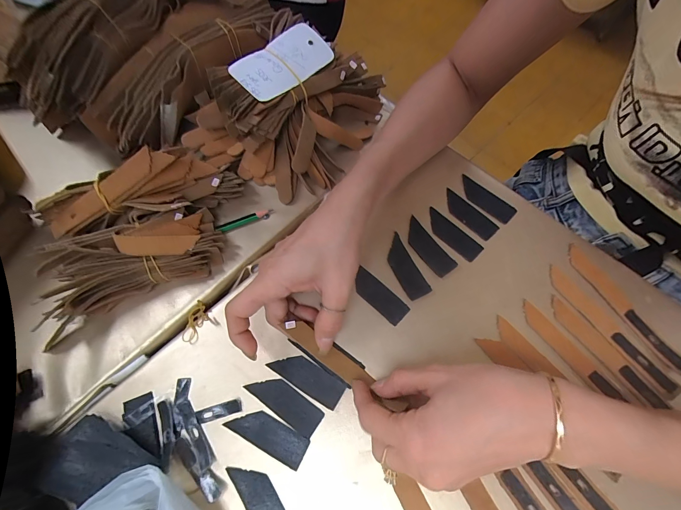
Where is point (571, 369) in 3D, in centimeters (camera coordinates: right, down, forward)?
(19.0, 9.4, 26.1)

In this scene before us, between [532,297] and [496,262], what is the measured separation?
0.143 feet

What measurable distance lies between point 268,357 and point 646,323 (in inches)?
12.86

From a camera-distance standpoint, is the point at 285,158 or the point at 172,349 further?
the point at 285,158

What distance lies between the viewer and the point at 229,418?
25.3 centimetres

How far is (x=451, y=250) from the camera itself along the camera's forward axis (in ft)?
1.01

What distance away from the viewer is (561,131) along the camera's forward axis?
4.400ft

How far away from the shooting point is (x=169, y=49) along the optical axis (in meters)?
0.35

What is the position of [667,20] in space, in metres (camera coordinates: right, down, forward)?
(0.192, -0.137, 0.186)

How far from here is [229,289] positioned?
0.30m

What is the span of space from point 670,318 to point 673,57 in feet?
0.70

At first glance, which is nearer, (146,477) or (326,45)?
(146,477)

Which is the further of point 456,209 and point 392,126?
point 456,209

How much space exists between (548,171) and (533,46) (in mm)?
188

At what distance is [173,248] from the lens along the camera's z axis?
0.909ft

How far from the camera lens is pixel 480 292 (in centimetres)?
29.2

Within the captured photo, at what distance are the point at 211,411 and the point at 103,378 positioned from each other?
0.319ft

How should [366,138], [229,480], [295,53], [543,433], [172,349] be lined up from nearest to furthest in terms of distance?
[543,433], [229,480], [172,349], [295,53], [366,138]

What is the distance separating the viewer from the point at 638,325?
272 millimetres

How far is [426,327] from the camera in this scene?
0.28 metres

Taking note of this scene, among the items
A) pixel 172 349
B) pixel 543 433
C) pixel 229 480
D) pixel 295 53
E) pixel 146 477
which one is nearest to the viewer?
pixel 543 433

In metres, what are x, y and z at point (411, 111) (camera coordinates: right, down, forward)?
(0.067, -0.136, 0.300)

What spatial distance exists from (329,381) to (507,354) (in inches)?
5.95
